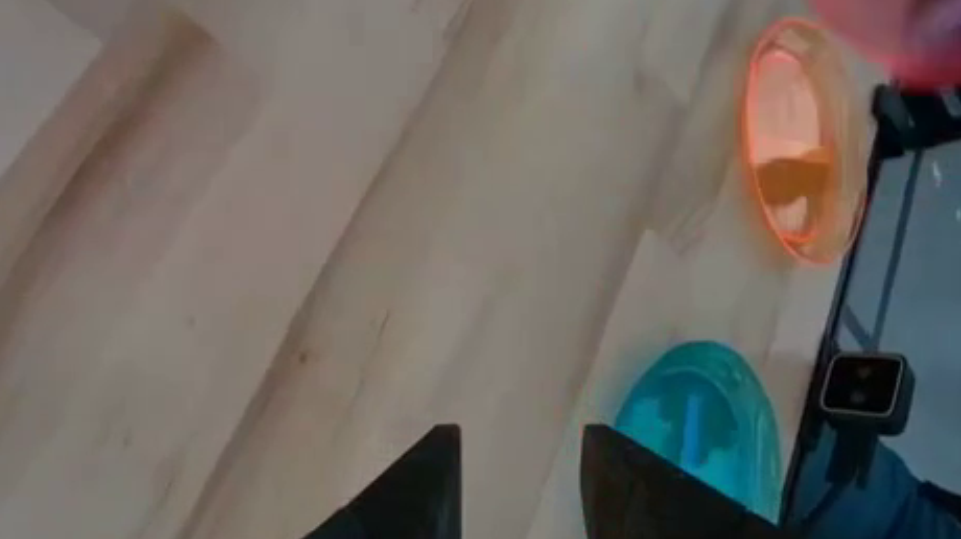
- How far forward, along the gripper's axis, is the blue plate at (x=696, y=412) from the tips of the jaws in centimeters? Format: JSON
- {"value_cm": 24.2}
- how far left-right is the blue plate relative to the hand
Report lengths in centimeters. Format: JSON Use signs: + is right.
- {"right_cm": 11.4}
